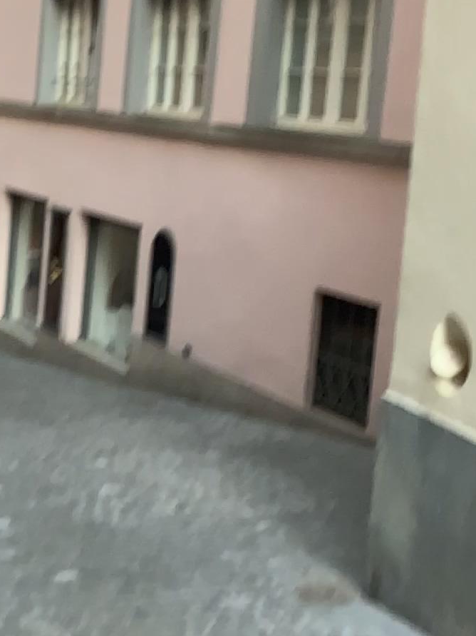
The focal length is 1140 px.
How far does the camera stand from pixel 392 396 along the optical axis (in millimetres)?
4965

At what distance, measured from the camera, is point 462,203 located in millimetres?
4561

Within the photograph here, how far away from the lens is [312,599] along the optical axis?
493cm

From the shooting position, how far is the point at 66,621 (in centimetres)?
454

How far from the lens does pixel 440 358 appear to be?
15.2 feet

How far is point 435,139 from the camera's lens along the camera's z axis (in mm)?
4706

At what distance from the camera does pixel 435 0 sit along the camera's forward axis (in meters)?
4.61

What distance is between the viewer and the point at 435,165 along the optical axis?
472 cm

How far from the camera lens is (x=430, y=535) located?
471 cm
